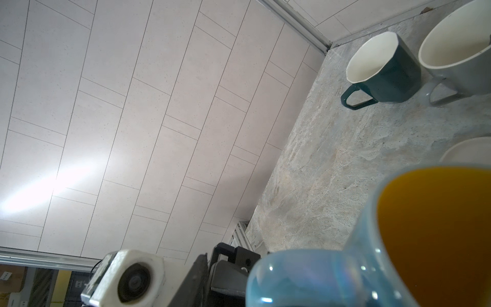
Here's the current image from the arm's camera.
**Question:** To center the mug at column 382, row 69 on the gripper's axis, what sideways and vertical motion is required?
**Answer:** 0.243 m to the right, then 0.092 m up.

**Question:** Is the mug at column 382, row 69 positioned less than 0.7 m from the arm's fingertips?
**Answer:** Yes.

